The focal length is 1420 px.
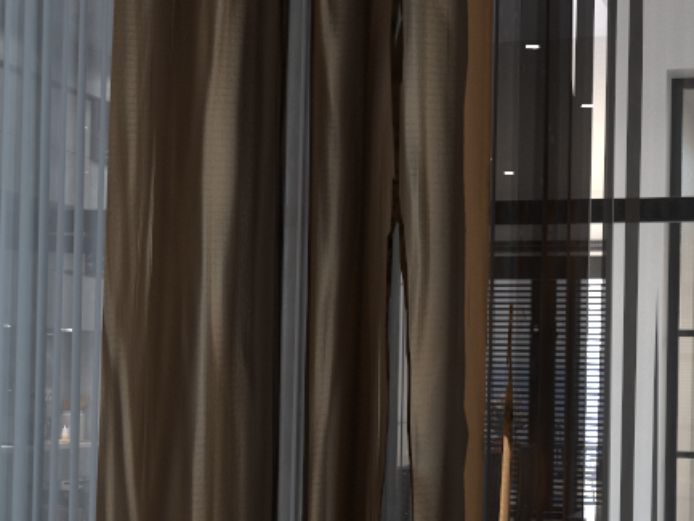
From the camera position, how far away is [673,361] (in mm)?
1732

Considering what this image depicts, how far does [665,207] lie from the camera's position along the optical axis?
5.73 feet

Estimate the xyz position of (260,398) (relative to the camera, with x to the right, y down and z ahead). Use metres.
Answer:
(-0.09, 0.15, 1.55)

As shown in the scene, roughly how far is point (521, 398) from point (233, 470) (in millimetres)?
322

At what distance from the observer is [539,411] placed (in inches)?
59.2

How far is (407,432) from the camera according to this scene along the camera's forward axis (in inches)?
58.6

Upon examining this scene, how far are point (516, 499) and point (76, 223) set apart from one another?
0.62 metres

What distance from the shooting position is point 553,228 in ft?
4.99

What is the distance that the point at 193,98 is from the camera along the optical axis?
5.08ft

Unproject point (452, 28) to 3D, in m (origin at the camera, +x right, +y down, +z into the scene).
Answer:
(0.11, -0.25, 1.55)

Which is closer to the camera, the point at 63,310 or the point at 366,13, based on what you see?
the point at 366,13

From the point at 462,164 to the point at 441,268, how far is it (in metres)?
0.12

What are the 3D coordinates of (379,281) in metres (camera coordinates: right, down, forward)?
(0.03, 0.02, 1.51)

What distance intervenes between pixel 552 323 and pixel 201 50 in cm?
48

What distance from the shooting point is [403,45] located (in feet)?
5.02

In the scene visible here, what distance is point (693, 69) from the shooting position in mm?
1755

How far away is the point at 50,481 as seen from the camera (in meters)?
1.69

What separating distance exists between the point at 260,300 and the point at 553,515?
39cm

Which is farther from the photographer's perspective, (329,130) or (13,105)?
(13,105)

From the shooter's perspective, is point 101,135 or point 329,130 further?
point 101,135

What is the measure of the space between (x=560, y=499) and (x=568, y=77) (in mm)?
457
